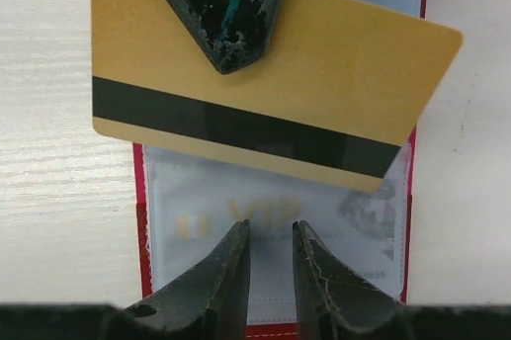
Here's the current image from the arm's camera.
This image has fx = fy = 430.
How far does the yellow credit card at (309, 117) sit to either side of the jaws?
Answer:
Right 1.1 centimetres.
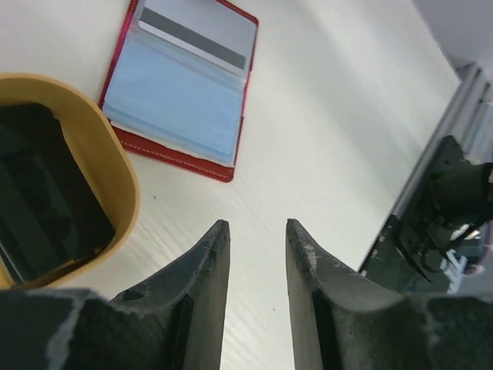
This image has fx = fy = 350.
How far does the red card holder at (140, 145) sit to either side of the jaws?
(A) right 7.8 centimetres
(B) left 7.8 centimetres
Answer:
B
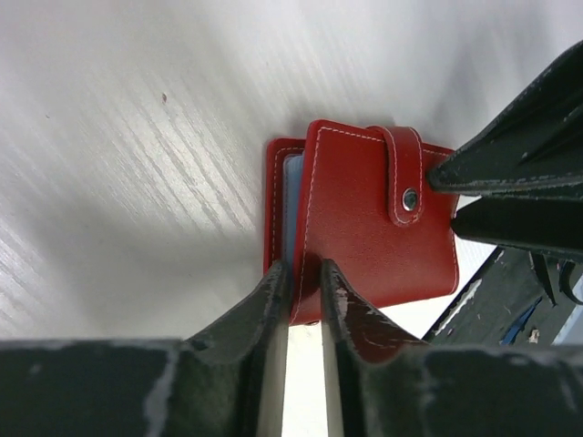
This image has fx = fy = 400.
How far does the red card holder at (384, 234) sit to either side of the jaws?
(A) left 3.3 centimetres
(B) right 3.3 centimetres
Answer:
B
